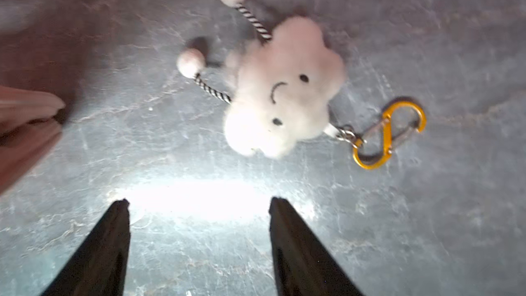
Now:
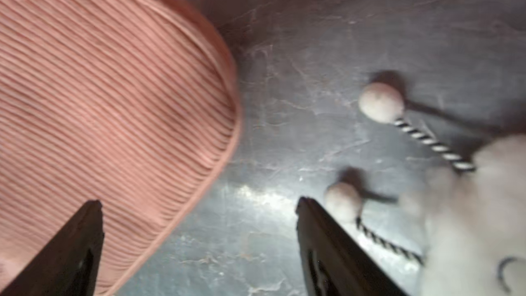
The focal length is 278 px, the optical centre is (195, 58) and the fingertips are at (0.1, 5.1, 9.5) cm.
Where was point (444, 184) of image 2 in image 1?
[254, 48]
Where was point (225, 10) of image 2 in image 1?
out of view
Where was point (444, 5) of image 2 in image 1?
out of view
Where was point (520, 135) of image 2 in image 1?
[297, 16]
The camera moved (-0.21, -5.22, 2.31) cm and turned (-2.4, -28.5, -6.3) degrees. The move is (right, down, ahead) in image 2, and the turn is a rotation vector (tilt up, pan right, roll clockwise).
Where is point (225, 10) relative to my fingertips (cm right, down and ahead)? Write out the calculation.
Match in image 1: out of view, so can't triangulate
Depth by eye ≈ 25.8 cm
Right of the camera ≈ 2.9 cm
Down from the camera ≈ -4.1 cm
From the fingertips = (right, down, depth) - fingertips = (2.9, -4.1, 25.8) - (0.1, 5.1, 9.5) = (2.8, -9.2, 16.3) cm
Would closing now pinch that exact spot? no
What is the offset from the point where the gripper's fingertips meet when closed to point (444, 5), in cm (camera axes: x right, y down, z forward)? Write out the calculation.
Match in image 1: out of view, so can't triangulate
Depth by eye ≈ 15.6 cm
Right of the camera ≈ 14.0 cm
Down from the camera ≈ -2.7 cm
From the fingertips = (right, down, depth) - fingertips = (14.0, -2.7, 15.6) - (0.1, 5.1, 9.5) = (13.9, -7.8, 6.1) cm
Would closing now pinch that exact spot? no
